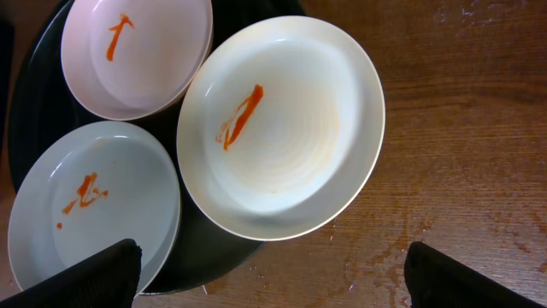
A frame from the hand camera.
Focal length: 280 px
Between pixel (70, 37) and pixel (443, 212), the object deeper in the scene is pixel (70, 37).
distance from pixel (323, 147) to pixel (443, 212) is roughly 11.0 centimetres
The distance from the camera to pixel (503, 275) is 20.9 centimetres.
Measured from the camera, pixel (488, 132) is 22.4 centimetres away.
The distance between the camera and pixel (219, 98) comes out to 27.0 centimetres.
Pixel (401, 152) sits 23.7 centimetres from the camera.
